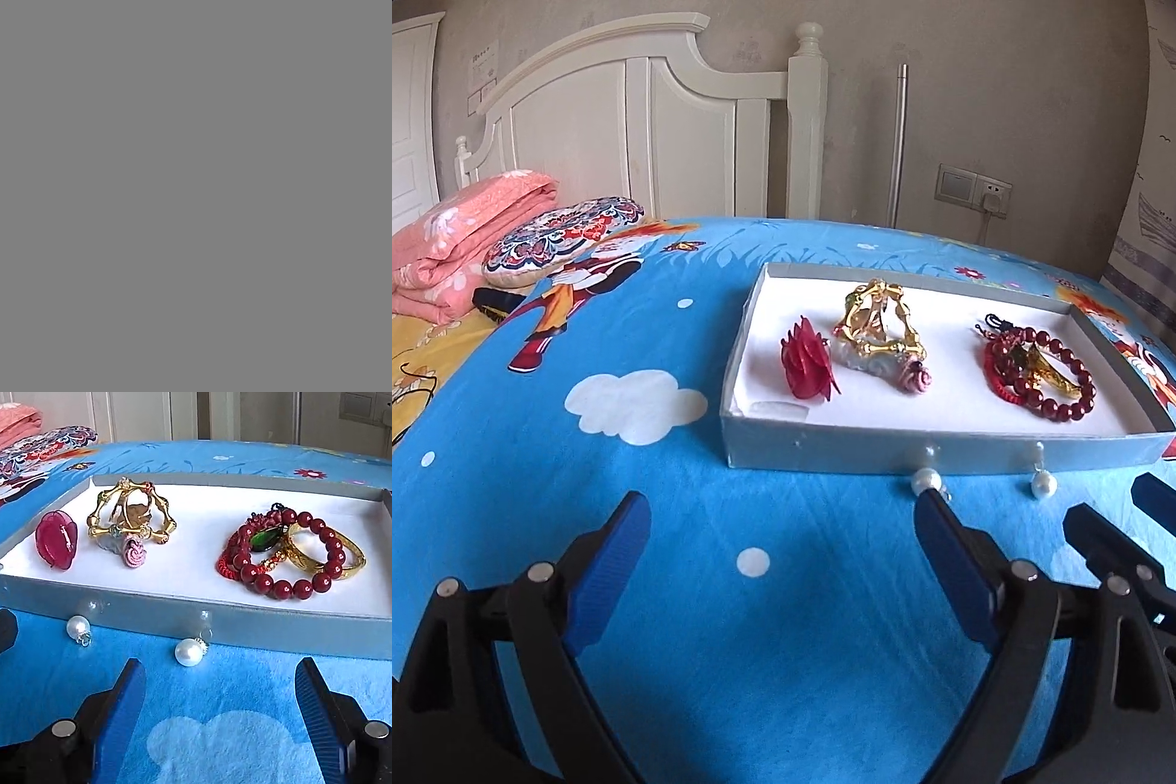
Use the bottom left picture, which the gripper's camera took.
point-to-point distance the grey tray seen at (324, 631)–the blue blanket seen at (244, 766):
7.2 cm.
point-to-point distance the surface at (318, 689)–the surface at (6, 682):
16.2 cm.
point-to-point distance the surface at (218, 492)–the surface at (303, 587):
14.8 cm.
